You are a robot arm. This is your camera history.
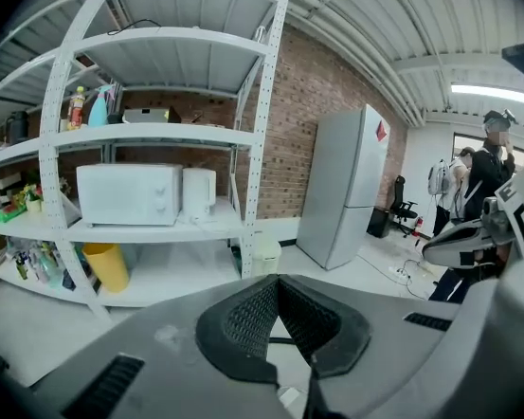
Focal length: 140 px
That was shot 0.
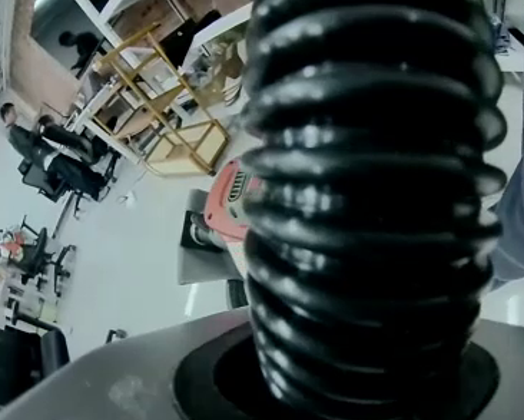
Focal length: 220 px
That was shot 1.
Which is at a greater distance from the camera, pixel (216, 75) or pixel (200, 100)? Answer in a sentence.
Pixel (200, 100) is further.
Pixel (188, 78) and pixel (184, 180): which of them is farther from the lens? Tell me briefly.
Farther: pixel (184, 180)
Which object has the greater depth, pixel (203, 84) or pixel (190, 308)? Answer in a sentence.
Pixel (203, 84) is the farther one.
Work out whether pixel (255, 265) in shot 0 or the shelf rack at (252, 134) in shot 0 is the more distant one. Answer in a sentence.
That's pixel (255, 265) in shot 0.
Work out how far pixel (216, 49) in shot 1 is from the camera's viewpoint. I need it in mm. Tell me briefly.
About 1267 mm from the camera.
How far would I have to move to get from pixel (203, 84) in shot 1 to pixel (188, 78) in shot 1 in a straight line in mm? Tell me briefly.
Straight line: 128 mm.
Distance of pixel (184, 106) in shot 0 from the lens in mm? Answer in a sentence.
The camera is 893 mm from pixel (184, 106) in shot 0.
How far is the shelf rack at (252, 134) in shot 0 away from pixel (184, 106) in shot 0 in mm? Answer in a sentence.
They're about 820 mm apart.
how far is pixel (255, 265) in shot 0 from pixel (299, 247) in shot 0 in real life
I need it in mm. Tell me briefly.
Estimated: 906 mm.
